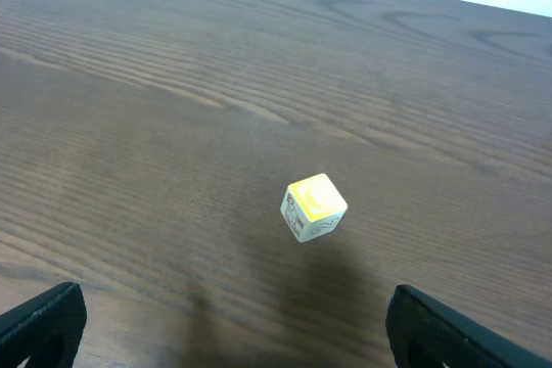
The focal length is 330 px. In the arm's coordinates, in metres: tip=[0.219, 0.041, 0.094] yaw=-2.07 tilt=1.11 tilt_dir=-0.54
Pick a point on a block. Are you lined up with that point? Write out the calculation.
Block: at (314, 205)
Where the gripper would land if lowered vertically: (216, 364)
Error right in the picture: about 0.057 m
Error up in the picture: about 0.086 m
Picture right, in the arm's axes = (cos(yaw), sin(yaw)) = (cos(-2.07), sin(-2.07)) = (-0.479, -0.878)
Picture up, in the arm's axes = (-sin(yaw), cos(yaw)) = (0.878, -0.479)
Move = error right * picture right + error up * picture up = 0.057 * (-0.479, -0.878) + 0.086 * (0.878, -0.479) = (0.048, -0.091) m
Goal = tip + move = (0.219, 0.041) + (0.048, -0.091) = (0.267, -0.050) m
Distance to move = sqrt(0.048^2 + (-0.091)^2) = 0.103 m
Lined up (within 0.02 m)? 0.103 >= 0.02, so no
